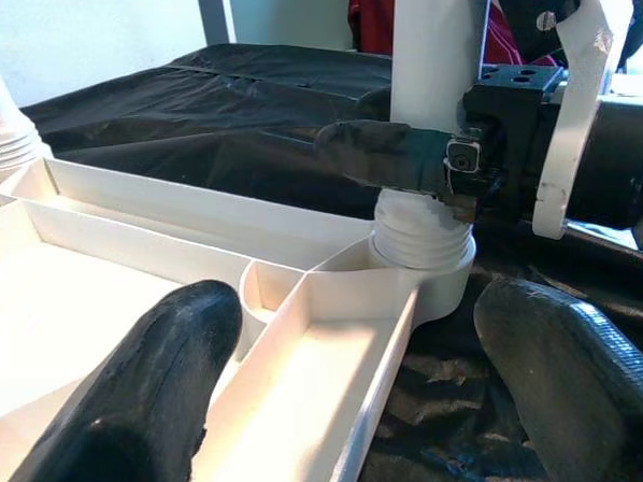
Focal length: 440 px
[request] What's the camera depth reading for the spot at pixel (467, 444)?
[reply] 16.0 centimeters.
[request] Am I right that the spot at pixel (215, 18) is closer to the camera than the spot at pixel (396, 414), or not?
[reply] No.
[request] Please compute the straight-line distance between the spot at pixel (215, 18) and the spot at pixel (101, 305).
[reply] 62.6 centimeters.
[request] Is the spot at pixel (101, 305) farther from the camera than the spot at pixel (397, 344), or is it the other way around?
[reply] The spot at pixel (101, 305).
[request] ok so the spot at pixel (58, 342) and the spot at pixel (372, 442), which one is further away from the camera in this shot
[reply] The spot at pixel (58, 342).
